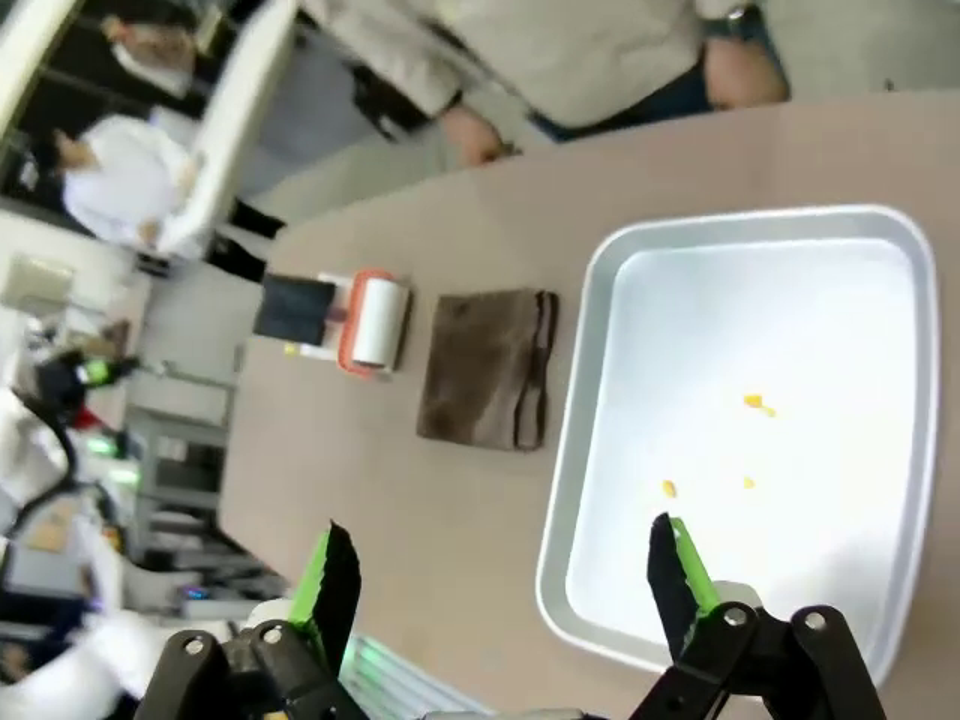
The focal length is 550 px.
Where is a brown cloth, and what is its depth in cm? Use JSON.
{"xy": [485, 389], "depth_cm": 54.9}
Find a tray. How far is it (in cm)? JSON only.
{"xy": [798, 308], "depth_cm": 36.7}
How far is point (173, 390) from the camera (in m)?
3.078
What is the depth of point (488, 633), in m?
0.497
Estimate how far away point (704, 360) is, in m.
0.413
